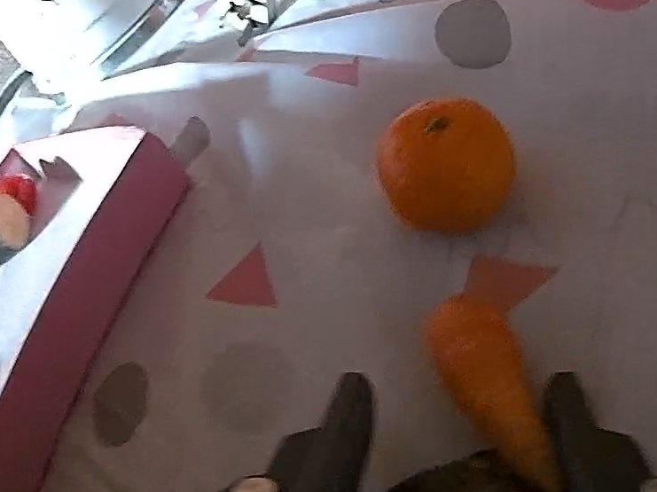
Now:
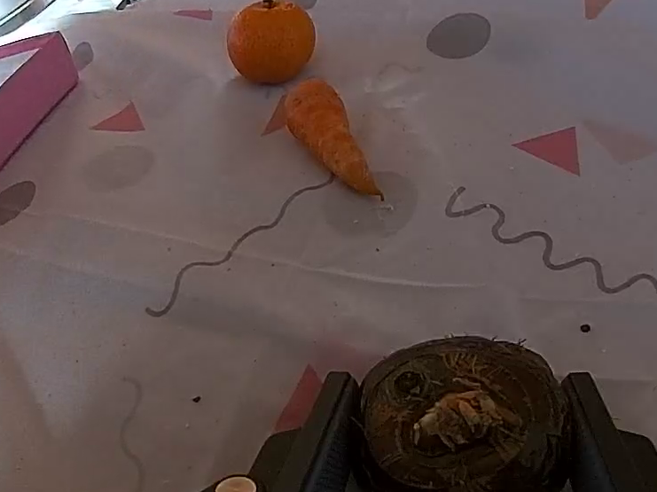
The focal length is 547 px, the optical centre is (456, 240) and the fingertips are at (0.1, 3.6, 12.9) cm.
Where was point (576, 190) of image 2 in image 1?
out of view
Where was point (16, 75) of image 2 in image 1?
[111, 194]
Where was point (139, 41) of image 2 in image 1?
[263, 130]
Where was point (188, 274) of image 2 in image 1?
out of view
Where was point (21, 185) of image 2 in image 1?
[132, 370]
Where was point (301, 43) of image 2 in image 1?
[488, 182]
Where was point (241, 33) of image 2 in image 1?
[395, 167]
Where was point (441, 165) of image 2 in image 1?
out of view
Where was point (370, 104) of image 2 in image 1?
[602, 293]
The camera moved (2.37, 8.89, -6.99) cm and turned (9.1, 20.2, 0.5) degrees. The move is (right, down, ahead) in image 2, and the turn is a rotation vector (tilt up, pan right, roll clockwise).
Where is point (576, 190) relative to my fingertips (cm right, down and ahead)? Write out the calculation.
Match in image 1: out of view, so can't triangulate
Depth ≈ 17.3 cm
Right of the camera = (x - centre x) · depth / focal length = (576 - 456) · 17.3 / 547 = 3.8 cm
Down from the camera = (y - centre y) · depth / focal length = (190 - 240) · 17.3 / 547 = -1.6 cm
Offset = (right, down, depth) - fingertips = (3.8, -1.6, 17.3) - (0.1, 3.6, 12.9) = (3.7, -5.2, 4.4) cm
Would closing now pinch that exact spot? no
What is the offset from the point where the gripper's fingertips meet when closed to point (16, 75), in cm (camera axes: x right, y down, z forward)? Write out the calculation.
Match in image 1: (111, 194)
Lens distortion: too large to triangulate
Depth ≈ 17.9 cm
Right of the camera ≈ -20.0 cm
Down from the camera ≈ -7.5 cm
Offset = (right, down, depth) - fingertips = (-20.0, -7.5, 17.9) - (0.1, 3.6, 12.9) = (-20.1, -11.1, 5.0) cm
Would closing now pinch that exact spot? no
